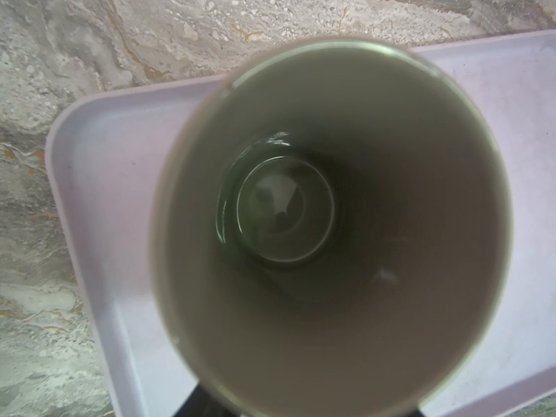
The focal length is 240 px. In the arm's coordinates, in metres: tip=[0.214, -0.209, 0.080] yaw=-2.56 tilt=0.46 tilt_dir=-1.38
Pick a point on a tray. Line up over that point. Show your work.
Tray: pixel (523, 76)
Spot straight below the gripper: (276, 279)
Offset right in the image ≈ 0.201 m
Offset up in the image ≈ 0.146 m
Image right, in the arm's axes = (cos(yaw), sin(yaw)) = (cos(-2.56), sin(-2.56)) = (-0.836, -0.549)
Image up, in the arm's axes = (-sin(yaw), cos(yaw)) = (0.549, -0.836)
Move = offset right × image right + offset up × image up = 0.201 × (-0.836, -0.549) + 0.146 × (0.549, -0.836) = (-0.088, -0.232) m
Goal = tip + move = (0.214, -0.209) + (-0.088, -0.232) = (0.126, -0.441) m
Distance to move = √((-0.088)² + (-0.232)²) = 0.248 m
Lined up already (within 0.02 m)? 0.248 ≥ 0.02, so no
